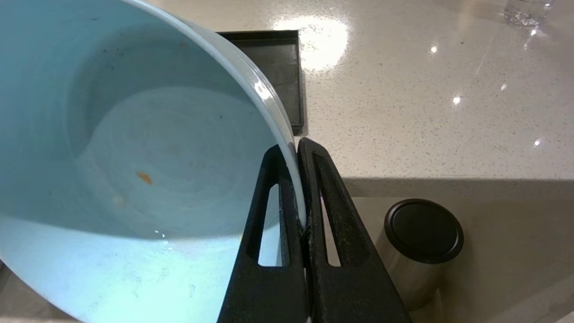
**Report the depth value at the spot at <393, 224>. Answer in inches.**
39.4

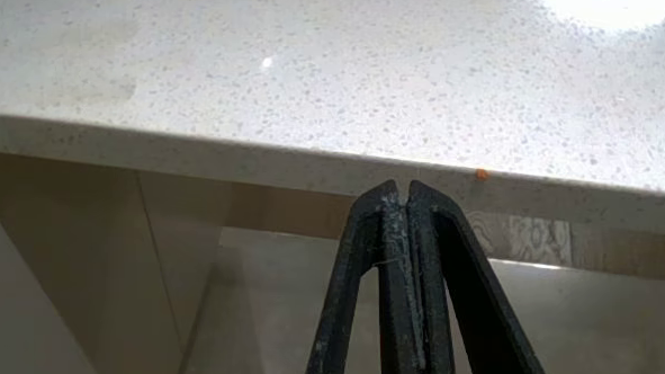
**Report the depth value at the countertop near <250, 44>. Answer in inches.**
21.3

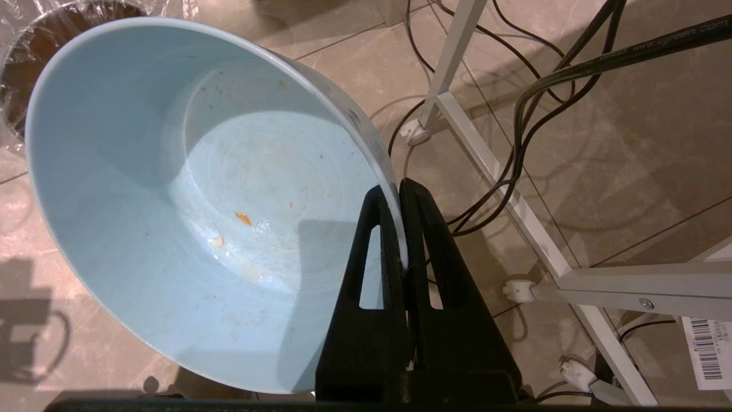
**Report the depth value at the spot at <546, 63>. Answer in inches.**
28.9

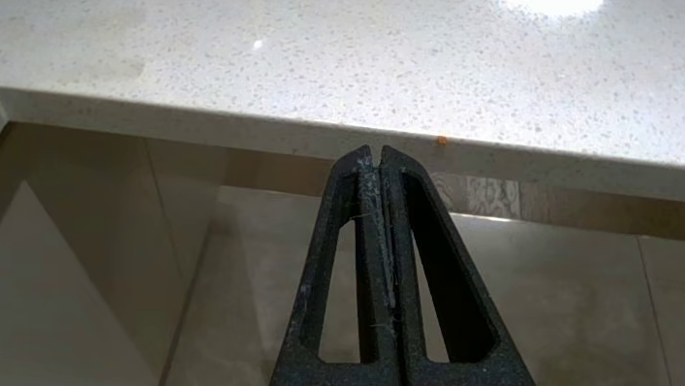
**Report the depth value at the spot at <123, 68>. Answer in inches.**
19.2

